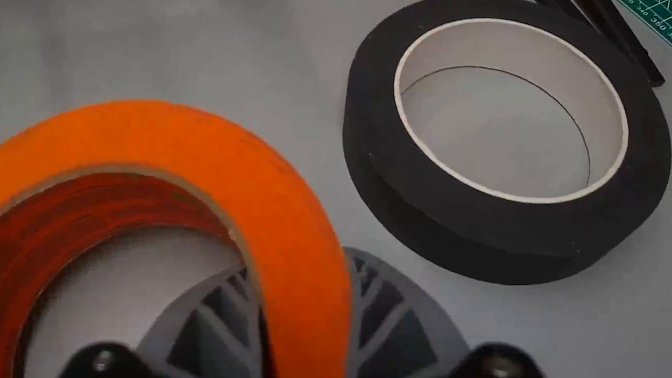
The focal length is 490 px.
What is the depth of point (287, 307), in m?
0.10
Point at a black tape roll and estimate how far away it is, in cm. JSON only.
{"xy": [498, 237], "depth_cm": 13.3}
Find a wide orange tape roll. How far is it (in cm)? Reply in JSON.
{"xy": [47, 192], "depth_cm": 11.9}
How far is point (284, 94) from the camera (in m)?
0.20
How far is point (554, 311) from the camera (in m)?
0.14
